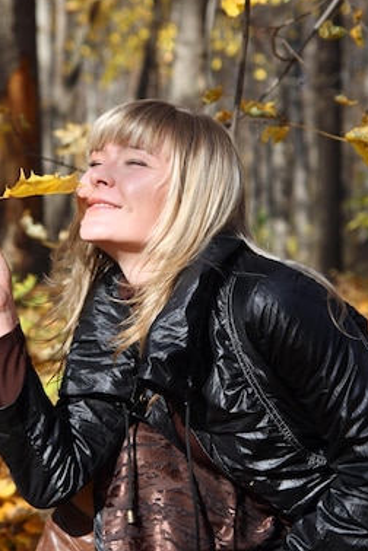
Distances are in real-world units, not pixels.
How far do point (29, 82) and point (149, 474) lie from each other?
310cm

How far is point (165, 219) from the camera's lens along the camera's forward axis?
1983 millimetres

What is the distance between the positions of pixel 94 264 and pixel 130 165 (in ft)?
1.16

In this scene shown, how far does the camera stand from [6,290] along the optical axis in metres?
1.96

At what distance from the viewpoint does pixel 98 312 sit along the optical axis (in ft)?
7.17

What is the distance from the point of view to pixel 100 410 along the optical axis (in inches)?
81.9

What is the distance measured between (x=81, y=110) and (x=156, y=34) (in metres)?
15.9

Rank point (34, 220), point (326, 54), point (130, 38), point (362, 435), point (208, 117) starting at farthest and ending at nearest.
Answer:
1. point (130, 38)
2. point (326, 54)
3. point (34, 220)
4. point (208, 117)
5. point (362, 435)

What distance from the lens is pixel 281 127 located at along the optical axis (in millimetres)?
2730

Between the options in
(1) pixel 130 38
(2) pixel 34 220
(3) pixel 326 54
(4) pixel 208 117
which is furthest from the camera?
(1) pixel 130 38

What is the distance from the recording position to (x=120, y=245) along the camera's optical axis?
205cm

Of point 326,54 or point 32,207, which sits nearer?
point 32,207

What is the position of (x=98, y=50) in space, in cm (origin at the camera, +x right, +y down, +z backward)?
(-185, -487, -1892)

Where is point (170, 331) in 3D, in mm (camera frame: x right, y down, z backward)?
(-28, 114, -1786)

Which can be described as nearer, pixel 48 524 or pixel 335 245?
pixel 48 524

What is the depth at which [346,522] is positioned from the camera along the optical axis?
1734 mm

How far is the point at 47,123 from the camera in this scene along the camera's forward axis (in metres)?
9.94

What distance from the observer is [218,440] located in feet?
6.19

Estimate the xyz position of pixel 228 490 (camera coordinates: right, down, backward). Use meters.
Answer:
(0.10, 0.48, -1.95)

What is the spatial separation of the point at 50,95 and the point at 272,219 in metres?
4.95

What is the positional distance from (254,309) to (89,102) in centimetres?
2068

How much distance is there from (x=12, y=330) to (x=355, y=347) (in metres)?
0.74

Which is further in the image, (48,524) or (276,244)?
(276,244)
